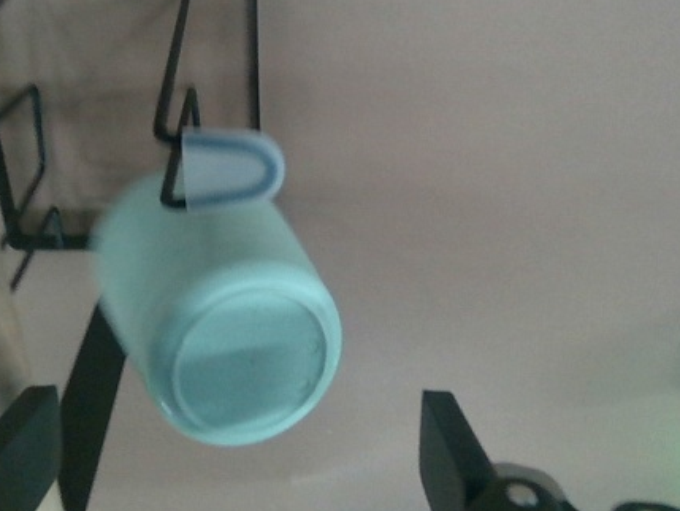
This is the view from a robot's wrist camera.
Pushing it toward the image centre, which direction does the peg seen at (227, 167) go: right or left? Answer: Right
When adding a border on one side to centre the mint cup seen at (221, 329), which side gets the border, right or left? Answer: Left
